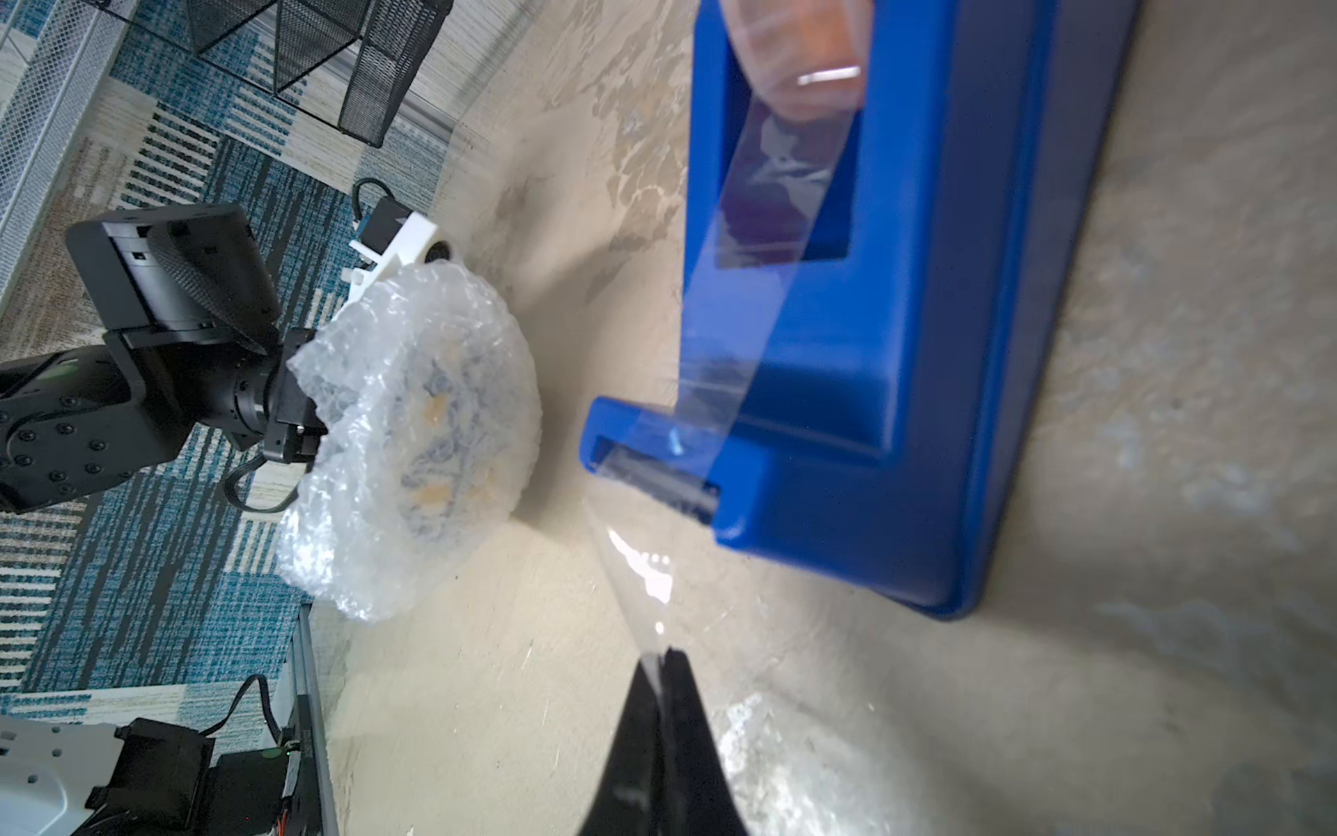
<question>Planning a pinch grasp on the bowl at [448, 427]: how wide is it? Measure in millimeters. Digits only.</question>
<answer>85</answer>
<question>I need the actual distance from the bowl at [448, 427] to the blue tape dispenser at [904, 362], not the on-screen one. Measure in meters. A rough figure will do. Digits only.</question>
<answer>0.16</answer>
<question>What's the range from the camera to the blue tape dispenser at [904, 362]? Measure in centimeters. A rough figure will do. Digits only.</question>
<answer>7</answer>
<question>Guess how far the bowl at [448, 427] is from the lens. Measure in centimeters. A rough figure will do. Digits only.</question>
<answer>18</answer>
